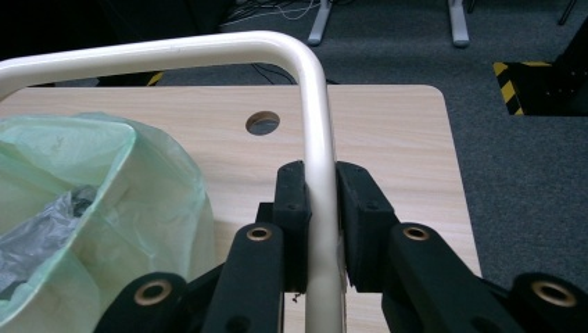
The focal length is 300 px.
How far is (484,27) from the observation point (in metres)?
1.597

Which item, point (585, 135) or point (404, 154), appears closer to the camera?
point (404, 154)

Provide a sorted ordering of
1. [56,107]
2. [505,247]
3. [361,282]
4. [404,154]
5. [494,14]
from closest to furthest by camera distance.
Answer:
[361,282], [404,154], [56,107], [505,247], [494,14]

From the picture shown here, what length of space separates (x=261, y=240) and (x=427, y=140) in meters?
0.359

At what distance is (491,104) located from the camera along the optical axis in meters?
1.257

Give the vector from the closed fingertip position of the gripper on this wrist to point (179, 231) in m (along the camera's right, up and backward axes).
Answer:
(-0.102, -0.047, -0.134)

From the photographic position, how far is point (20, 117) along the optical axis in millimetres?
264

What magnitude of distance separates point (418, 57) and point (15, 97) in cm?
154.6

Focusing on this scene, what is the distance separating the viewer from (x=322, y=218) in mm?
87

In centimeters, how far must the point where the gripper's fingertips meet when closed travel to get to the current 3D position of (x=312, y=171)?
1.9

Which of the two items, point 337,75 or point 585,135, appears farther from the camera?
point 337,75

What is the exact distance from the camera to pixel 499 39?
1.521 metres

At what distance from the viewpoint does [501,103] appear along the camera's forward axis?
125.4 centimetres

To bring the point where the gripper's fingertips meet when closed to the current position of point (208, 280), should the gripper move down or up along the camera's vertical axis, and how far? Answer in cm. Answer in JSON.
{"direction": "down", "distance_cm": 1.9}

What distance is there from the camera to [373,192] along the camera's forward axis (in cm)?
8.3

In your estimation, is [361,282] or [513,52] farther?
[513,52]

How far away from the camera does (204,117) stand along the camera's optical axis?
45.9 cm

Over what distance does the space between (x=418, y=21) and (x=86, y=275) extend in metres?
1.949

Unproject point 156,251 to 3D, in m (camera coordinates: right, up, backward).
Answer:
(-0.102, -0.064, -0.224)

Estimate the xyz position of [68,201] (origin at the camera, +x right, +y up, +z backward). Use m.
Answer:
(-0.190, -0.030, -0.253)

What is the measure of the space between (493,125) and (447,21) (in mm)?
814

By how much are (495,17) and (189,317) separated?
2123mm

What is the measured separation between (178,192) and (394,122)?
0.285m

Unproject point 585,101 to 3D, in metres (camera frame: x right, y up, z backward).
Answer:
(1.164, 0.255, -1.194)

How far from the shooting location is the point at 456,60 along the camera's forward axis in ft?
4.780

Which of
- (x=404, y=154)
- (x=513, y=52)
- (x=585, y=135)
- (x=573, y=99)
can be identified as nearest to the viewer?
(x=404, y=154)

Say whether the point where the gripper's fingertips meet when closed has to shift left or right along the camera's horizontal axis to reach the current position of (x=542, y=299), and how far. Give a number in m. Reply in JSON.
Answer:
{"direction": "right", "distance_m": 0.036}
